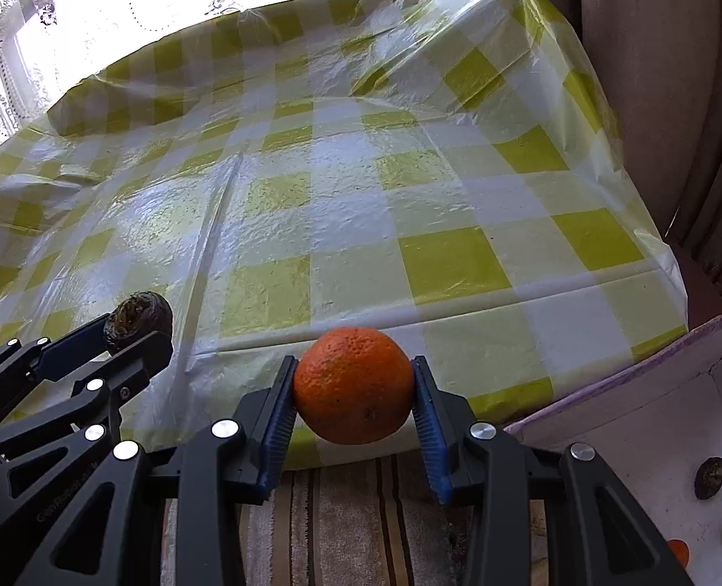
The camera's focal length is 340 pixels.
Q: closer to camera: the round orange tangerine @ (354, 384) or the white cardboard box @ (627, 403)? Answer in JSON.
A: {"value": "round orange tangerine"}
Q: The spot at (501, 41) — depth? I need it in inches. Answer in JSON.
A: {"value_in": 9.9}
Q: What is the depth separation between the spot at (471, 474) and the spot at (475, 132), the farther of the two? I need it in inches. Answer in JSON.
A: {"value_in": 9.0}
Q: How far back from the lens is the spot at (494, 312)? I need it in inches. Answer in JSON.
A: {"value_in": 6.7}
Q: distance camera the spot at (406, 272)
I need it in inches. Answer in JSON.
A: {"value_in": 7.8}
